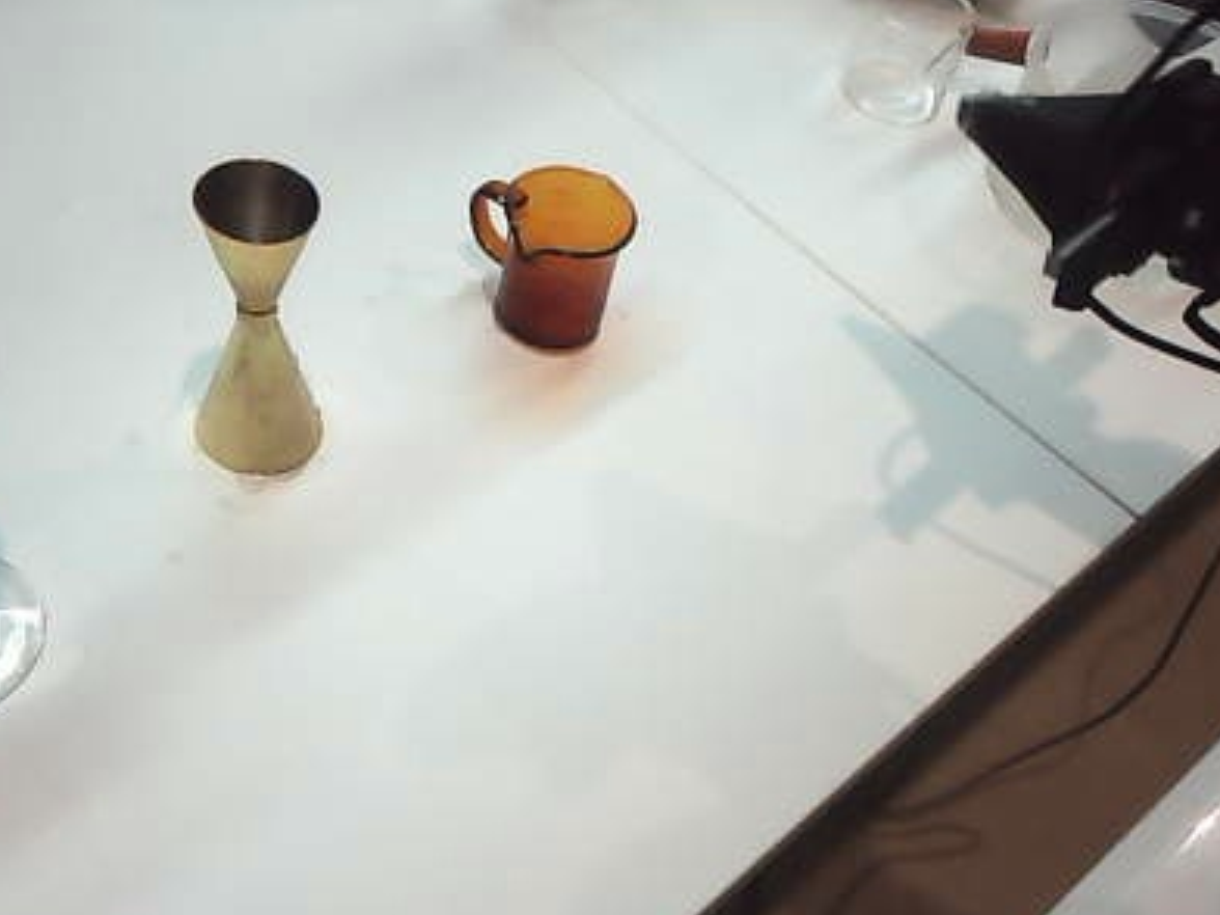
<question>Give me the width of the cup at pixel (567, 216), please. Reply in plain English.</question>
<answer>It's about 5.7 cm across.</answer>
<question>Looking at this picture, how long is the cup at pixel (567, 216)? Reply in plain English.</question>
<answer>around 8.0 cm</answer>
<question>Compute the depth of the jigger in camera coordinates. Reply in plain English.</question>
<answer>The camera is 50.5 cm from the jigger.</answer>
